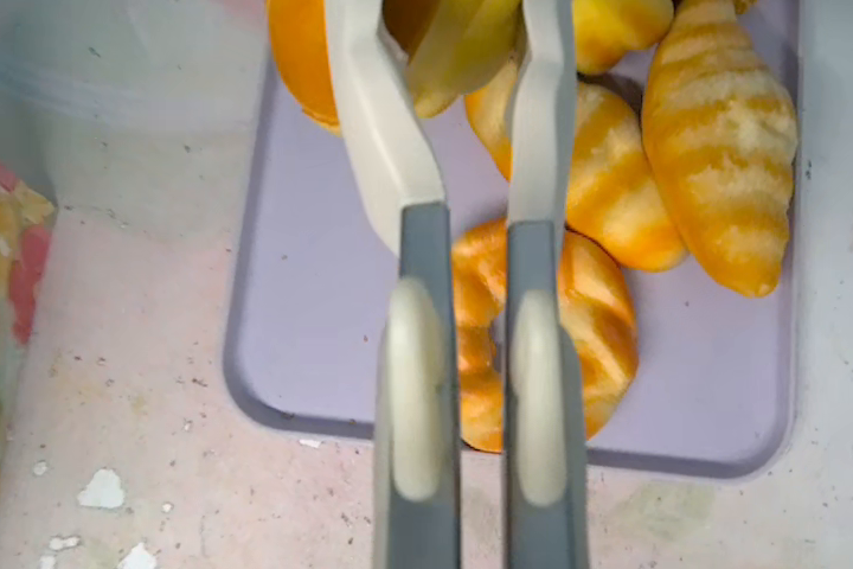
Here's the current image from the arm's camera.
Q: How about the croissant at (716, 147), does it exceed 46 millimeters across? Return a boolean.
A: True
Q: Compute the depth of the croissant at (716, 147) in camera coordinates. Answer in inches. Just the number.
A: 13.7
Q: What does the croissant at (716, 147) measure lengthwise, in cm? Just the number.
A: 12.6
